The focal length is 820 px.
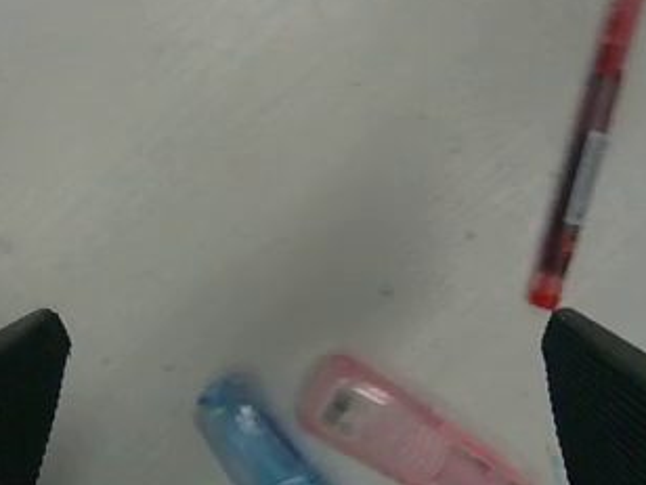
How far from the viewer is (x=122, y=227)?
265mm

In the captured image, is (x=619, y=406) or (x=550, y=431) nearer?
(x=619, y=406)

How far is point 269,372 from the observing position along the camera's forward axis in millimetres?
272

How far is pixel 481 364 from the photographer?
271 mm

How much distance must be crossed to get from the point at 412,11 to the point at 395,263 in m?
0.080

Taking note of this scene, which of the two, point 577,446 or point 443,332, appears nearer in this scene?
point 577,446

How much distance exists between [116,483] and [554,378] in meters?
0.183

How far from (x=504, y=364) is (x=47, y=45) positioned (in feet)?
0.588

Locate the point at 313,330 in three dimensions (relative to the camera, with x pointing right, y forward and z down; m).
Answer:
(-0.003, 0.269, 0.029)

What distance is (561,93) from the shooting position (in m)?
0.256

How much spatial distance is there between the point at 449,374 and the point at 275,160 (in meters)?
0.091

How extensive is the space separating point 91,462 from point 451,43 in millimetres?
182

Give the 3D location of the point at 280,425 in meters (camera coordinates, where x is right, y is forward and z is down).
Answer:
(-0.014, 0.274, 0.061)

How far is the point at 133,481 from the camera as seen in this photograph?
27.8 cm

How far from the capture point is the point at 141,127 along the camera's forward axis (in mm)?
260

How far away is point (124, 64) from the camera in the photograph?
0.842 ft

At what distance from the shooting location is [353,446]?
0.881ft

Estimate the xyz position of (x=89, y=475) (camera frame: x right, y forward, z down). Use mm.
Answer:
(-79, 278, 78)

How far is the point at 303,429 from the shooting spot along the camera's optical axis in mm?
270

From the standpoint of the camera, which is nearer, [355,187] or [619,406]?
[619,406]

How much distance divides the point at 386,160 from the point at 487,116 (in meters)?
0.035
